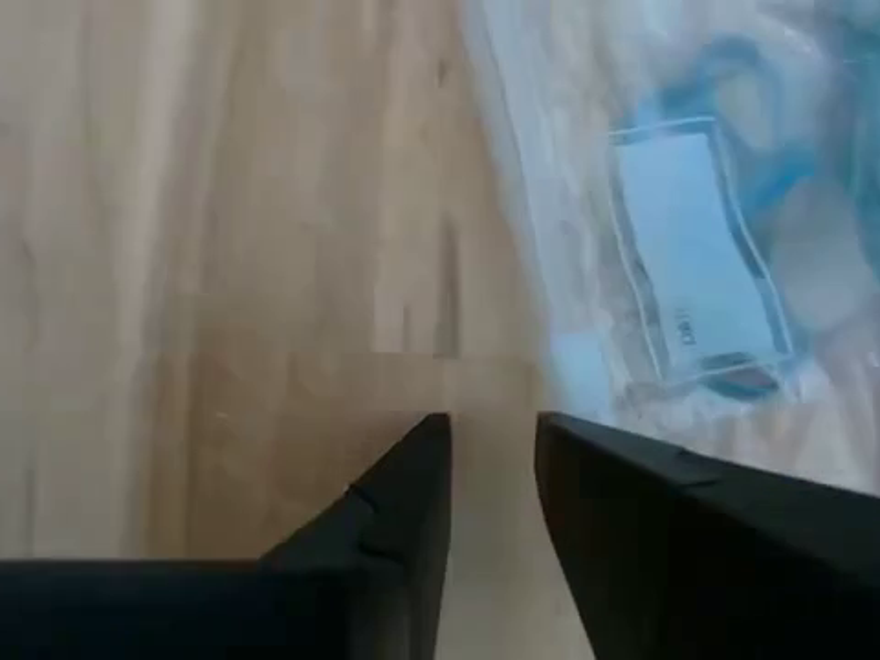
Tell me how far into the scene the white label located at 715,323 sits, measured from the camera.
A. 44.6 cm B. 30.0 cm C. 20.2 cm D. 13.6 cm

D

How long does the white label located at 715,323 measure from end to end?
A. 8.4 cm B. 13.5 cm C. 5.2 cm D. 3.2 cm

C

